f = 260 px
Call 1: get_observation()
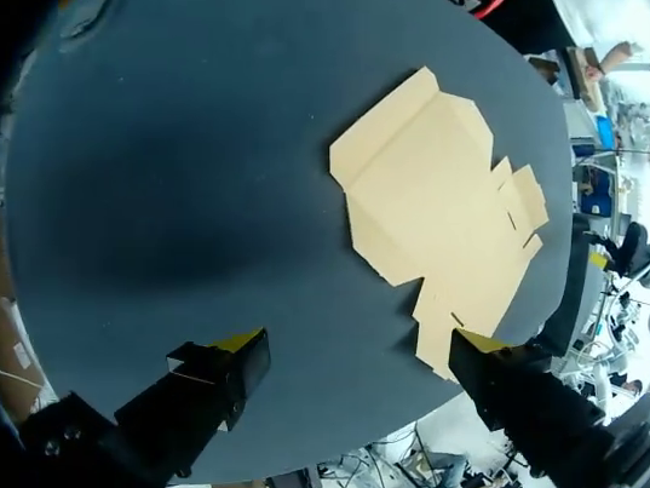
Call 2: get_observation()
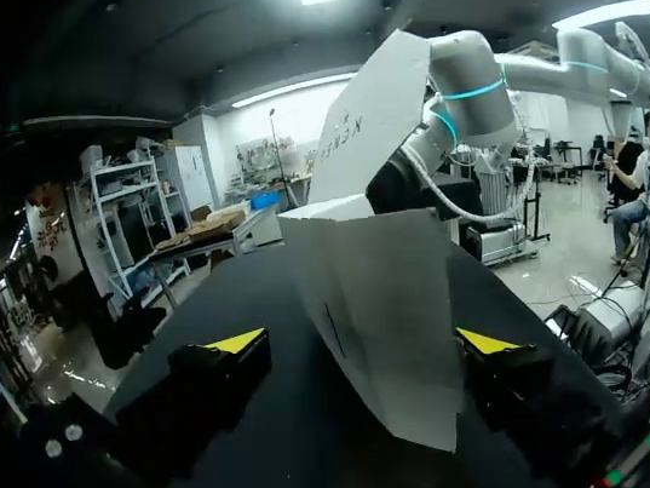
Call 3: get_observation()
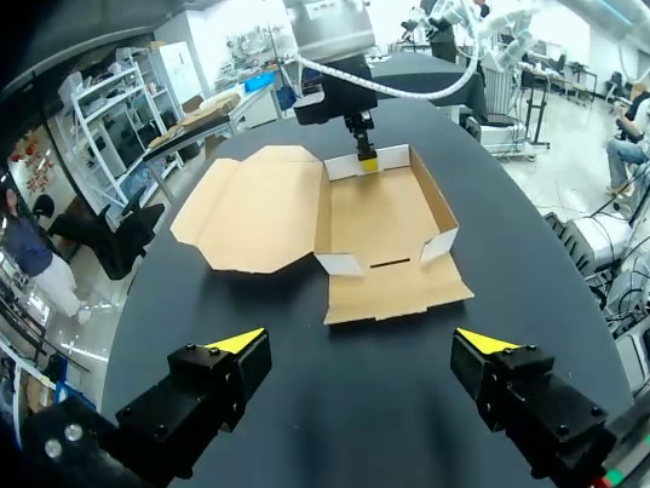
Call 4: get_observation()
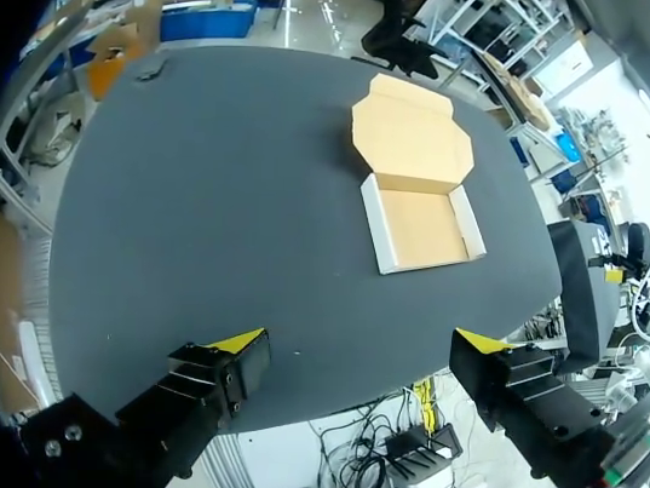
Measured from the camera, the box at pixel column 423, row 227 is 404 mm away.
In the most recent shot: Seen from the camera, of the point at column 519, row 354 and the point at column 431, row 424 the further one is the point at column 431, row 424.
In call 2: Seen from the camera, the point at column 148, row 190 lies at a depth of 2840 mm.
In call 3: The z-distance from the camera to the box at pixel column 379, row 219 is 333 mm.
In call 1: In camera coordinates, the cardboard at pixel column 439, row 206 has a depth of 276 mm.
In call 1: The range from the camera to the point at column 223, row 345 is 88 mm.
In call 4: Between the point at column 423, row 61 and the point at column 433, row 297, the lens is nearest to the point at column 433, row 297.
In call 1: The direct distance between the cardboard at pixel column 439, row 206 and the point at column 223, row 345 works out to 270 mm.
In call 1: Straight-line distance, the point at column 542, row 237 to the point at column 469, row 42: 432 mm.
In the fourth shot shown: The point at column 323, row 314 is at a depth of 307 mm.
